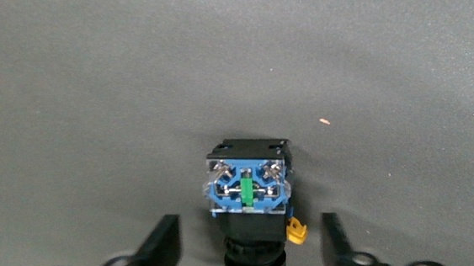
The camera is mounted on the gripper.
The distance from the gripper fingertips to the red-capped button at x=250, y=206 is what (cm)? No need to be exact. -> I'd put it at 4 centimetres.
